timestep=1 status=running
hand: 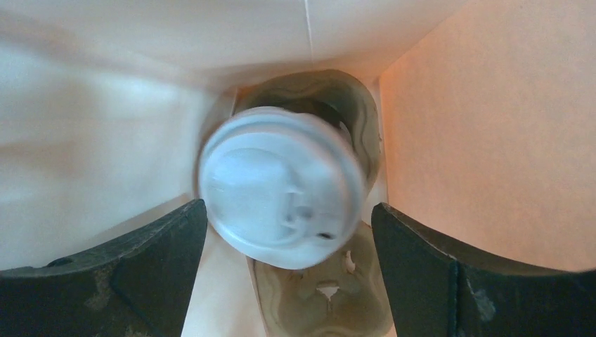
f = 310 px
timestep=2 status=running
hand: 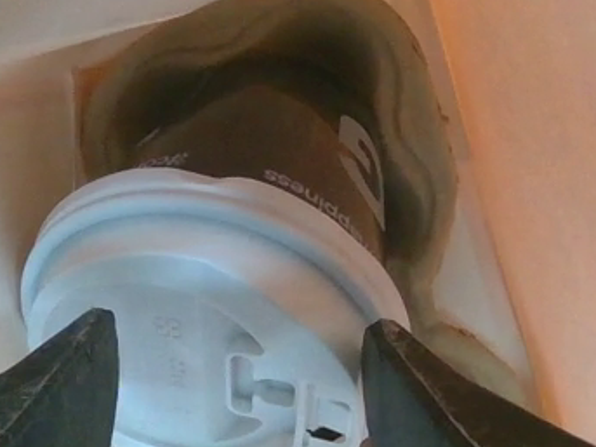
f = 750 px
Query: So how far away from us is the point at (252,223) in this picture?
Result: 0.150m
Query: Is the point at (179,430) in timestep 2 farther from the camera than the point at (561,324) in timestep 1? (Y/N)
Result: Y
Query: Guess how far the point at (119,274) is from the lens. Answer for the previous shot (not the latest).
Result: 0.076m
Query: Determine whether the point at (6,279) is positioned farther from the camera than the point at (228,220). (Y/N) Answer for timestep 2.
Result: Y
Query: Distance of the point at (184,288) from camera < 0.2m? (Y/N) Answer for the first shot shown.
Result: Y
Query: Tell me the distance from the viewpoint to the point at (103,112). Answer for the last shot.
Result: 0.250m
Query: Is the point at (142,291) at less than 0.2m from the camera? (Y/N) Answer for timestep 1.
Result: Y
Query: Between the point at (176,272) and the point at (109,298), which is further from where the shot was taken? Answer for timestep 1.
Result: the point at (176,272)
